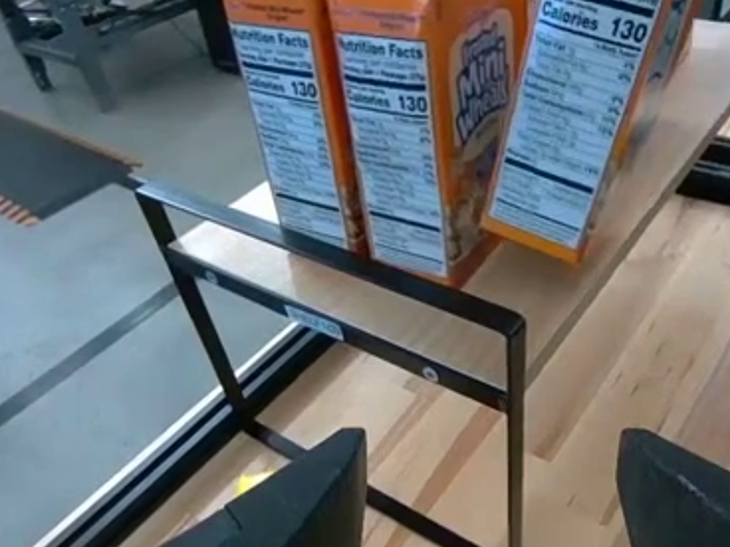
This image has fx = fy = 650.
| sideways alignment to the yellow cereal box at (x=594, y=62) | 0.038 metres right |
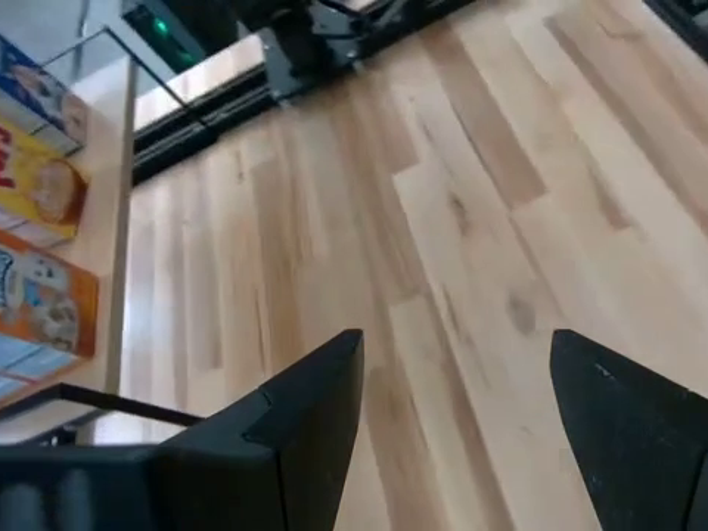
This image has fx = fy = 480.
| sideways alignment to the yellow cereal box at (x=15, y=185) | 0.323 metres left |
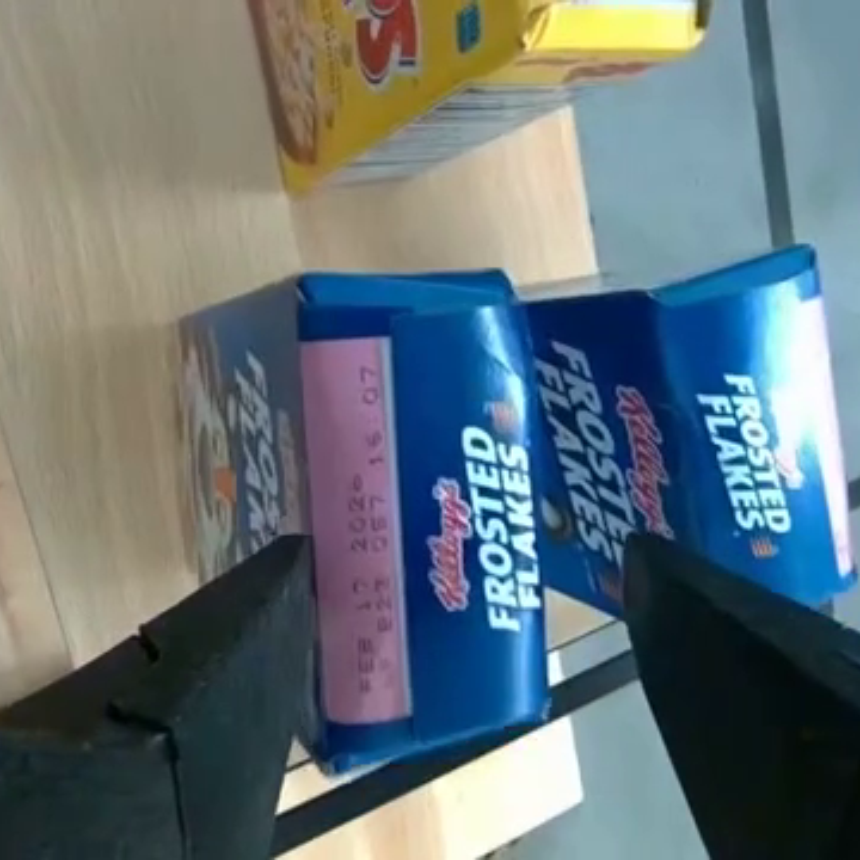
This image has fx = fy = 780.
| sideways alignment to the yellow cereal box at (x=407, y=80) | 0.010 metres left |
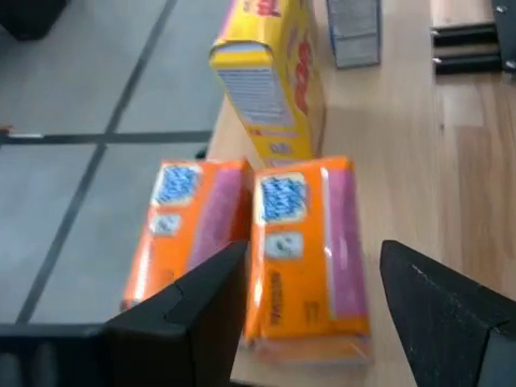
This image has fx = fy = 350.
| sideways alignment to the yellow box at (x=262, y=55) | 0.024 metres left |
